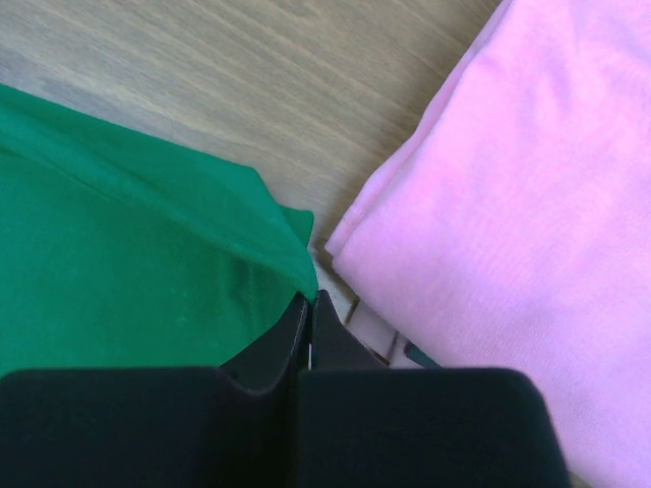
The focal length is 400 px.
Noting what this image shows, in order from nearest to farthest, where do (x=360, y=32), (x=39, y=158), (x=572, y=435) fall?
(x=572, y=435)
(x=39, y=158)
(x=360, y=32)

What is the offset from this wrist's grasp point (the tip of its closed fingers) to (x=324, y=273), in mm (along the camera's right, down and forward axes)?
(4, -6, 52)

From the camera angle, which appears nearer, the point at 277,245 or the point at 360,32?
the point at 277,245

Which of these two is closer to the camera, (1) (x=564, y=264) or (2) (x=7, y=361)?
(1) (x=564, y=264)

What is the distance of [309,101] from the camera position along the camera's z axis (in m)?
0.198

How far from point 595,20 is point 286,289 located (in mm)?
165

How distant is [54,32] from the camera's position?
17.5 cm

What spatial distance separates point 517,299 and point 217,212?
0.129 m

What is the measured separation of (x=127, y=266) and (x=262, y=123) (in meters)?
0.092

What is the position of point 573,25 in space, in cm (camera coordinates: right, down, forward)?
(9.3, -8.4, 15.0)

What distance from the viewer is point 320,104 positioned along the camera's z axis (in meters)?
0.200

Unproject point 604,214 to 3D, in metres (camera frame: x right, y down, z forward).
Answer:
(0.103, -0.012, 0.147)

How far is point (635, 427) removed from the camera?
5.31 inches

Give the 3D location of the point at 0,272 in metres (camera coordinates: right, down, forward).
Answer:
(-0.140, 0.011, 0.169)

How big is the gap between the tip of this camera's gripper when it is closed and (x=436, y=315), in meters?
0.049

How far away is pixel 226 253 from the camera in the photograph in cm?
18.7

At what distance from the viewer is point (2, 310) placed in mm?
169

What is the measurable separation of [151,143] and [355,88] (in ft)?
0.336

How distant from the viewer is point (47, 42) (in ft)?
0.573

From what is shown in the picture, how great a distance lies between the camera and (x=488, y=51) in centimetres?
15.5

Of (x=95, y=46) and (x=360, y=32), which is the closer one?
(x=95, y=46)

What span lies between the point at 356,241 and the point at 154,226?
93 mm

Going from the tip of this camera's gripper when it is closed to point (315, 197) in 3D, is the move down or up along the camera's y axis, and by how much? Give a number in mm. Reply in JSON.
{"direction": "up", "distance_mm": 44}

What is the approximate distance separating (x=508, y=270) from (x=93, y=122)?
0.184m

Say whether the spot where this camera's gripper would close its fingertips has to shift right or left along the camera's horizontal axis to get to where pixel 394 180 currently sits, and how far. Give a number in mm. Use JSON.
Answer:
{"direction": "right", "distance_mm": 33}

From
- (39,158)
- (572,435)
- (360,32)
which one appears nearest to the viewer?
(572,435)

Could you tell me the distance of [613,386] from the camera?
13.7cm
